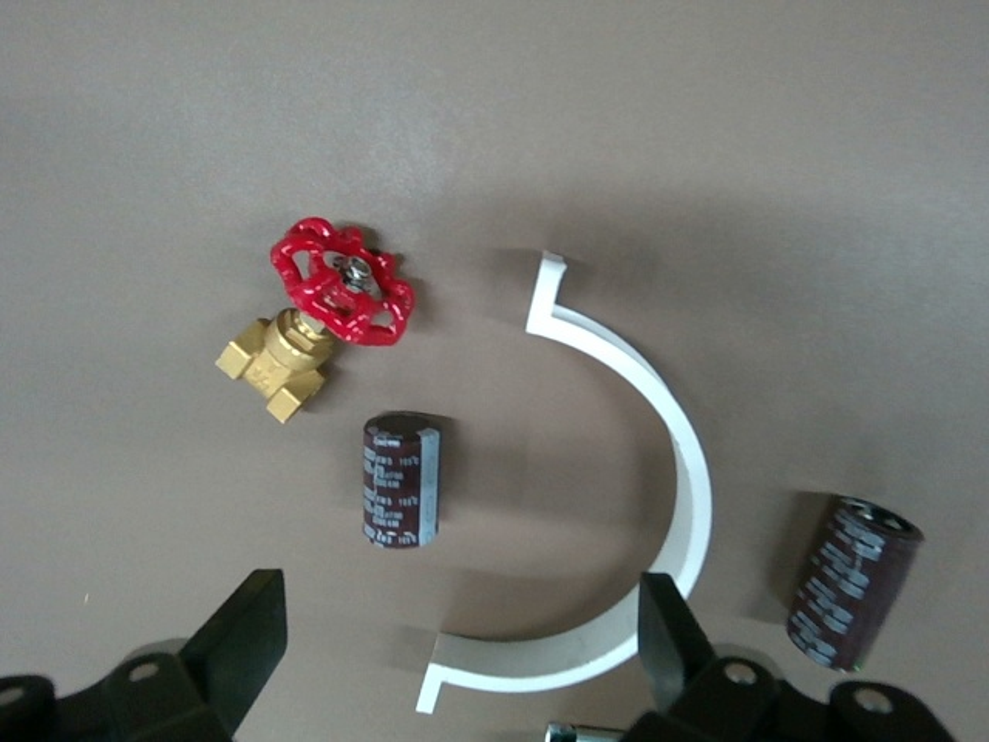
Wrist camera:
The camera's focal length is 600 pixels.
- The capacitor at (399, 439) and the white curved bracket: which one is farther from the gripper's fingertips?
= white curved bracket
- To get to the white curved bracket in this view, which way must the brass valve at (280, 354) slide, left or right?
= right
- If the gripper travels 4 centimeters the way it's pointing, do its fingertips pass the point level with the brass valve?
= no
- To decrease the distance from the brass valve, which vertical direction in the image should the gripper take?
= up
